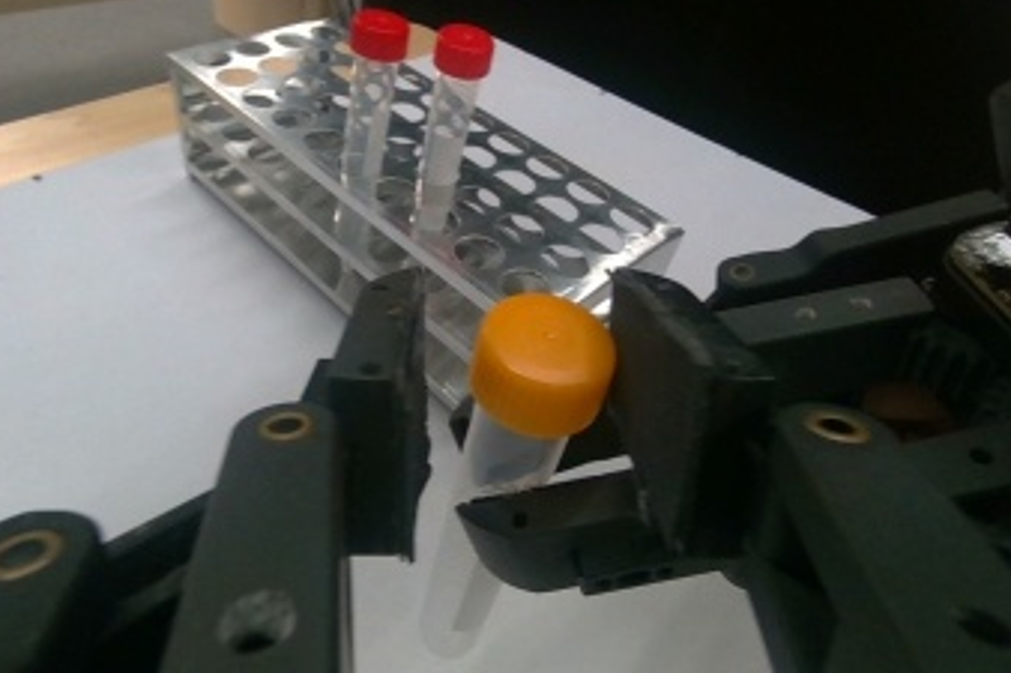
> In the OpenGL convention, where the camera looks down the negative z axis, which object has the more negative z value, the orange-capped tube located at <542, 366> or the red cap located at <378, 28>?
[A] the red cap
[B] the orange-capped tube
A
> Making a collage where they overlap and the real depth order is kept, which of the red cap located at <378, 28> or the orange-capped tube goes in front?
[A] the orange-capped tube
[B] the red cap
A
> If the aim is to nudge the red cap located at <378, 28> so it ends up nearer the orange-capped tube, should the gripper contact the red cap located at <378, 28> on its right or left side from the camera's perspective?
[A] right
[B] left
B
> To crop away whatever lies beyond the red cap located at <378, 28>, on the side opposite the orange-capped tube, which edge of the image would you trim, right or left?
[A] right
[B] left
B
